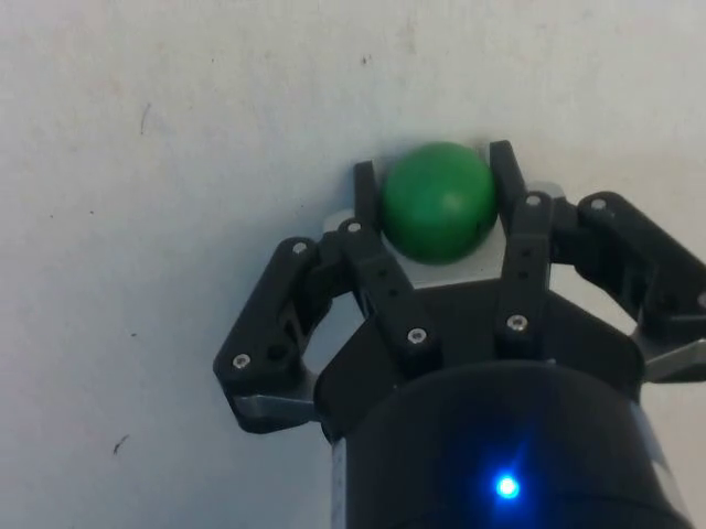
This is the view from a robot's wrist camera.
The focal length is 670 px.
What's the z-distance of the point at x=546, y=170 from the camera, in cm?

26.6 cm

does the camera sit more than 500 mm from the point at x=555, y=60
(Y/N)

N

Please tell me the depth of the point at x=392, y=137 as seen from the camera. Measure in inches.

9.9 in

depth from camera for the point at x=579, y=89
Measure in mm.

249 mm

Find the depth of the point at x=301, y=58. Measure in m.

0.234 m

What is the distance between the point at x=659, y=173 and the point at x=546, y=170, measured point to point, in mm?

47 mm

